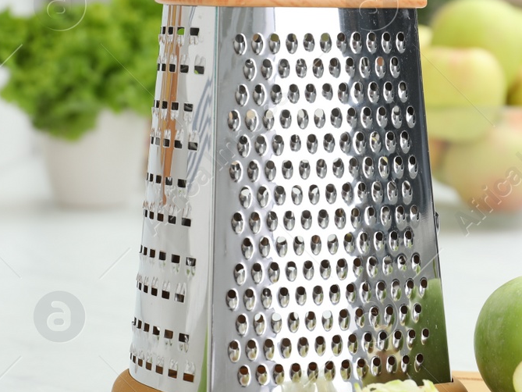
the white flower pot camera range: 135.6 cm.
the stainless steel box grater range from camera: 75.6 cm.
